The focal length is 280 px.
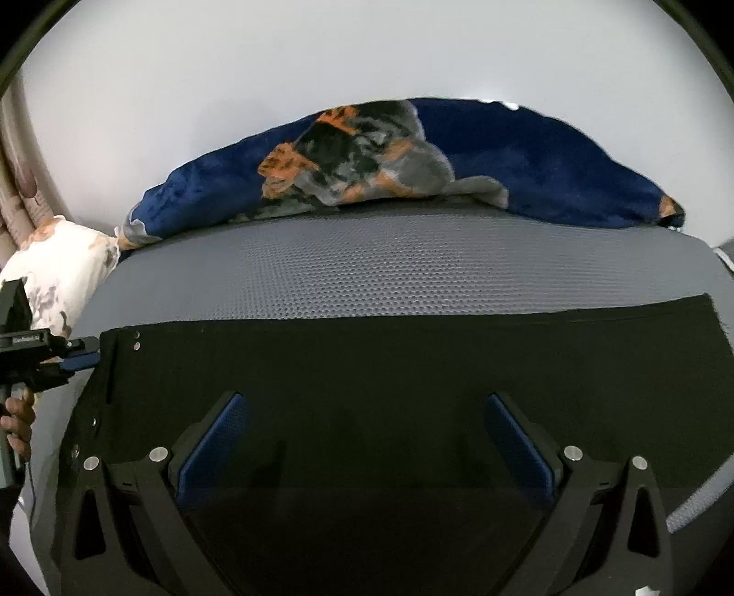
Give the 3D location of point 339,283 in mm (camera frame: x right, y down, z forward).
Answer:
(-24, -25, 255)

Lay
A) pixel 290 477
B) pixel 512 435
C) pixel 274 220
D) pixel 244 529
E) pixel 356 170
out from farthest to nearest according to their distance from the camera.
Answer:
pixel 274 220, pixel 356 170, pixel 290 477, pixel 244 529, pixel 512 435

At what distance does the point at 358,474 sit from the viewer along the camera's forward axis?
14.2 centimetres

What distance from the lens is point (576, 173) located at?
0.235 metres

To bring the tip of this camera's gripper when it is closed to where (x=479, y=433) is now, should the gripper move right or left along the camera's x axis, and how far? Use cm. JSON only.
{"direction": "right", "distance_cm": 6.7}

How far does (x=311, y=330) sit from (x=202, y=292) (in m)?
0.162

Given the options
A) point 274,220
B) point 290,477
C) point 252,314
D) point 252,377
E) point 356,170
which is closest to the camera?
point 290,477

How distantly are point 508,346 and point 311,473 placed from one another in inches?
6.21

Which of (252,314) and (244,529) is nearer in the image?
(244,529)

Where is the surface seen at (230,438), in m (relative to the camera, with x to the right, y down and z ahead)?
(-0.051, 0.047, 0.089)

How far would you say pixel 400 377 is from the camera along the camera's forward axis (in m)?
0.184

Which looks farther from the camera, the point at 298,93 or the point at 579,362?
the point at 298,93

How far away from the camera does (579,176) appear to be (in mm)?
235

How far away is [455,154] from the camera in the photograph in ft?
0.818

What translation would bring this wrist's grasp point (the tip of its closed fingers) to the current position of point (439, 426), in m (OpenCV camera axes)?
(0.043, 0.033, 0.028)

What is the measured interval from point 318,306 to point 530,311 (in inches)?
7.02

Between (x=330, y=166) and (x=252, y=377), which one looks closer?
(x=252, y=377)

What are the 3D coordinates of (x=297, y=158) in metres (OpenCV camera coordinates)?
(-0.079, -0.177, 0.289)

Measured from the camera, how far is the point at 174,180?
1.085 ft

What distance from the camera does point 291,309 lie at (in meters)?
0.245

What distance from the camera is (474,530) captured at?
0.100 meters

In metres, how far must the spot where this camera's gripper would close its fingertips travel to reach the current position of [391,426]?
0.049

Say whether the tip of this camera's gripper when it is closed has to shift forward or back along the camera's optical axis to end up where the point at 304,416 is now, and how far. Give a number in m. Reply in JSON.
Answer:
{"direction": "forward", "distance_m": 0.044}

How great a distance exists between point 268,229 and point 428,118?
9.44 inches

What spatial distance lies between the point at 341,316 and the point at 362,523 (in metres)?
0.157

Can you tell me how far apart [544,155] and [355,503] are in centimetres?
36.3

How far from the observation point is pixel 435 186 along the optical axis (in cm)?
27.8
